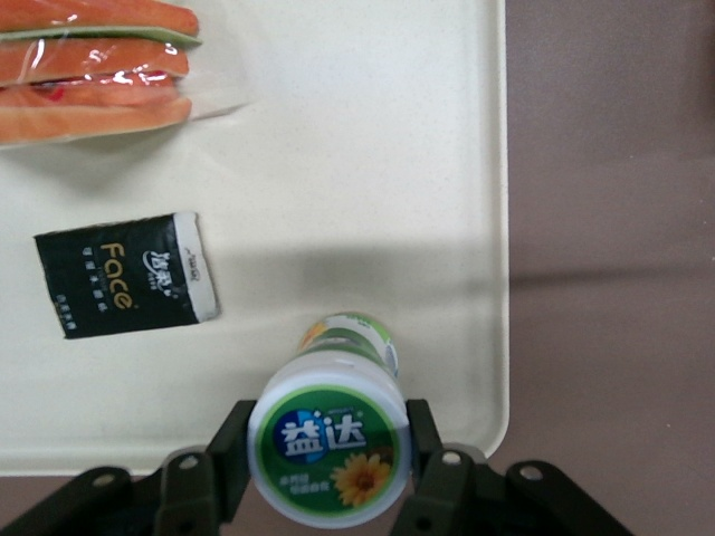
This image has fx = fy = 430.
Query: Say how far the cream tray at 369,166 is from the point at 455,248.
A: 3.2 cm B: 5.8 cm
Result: B
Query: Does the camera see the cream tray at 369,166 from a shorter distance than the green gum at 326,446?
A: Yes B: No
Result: B
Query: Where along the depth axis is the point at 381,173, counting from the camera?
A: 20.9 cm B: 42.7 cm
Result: A
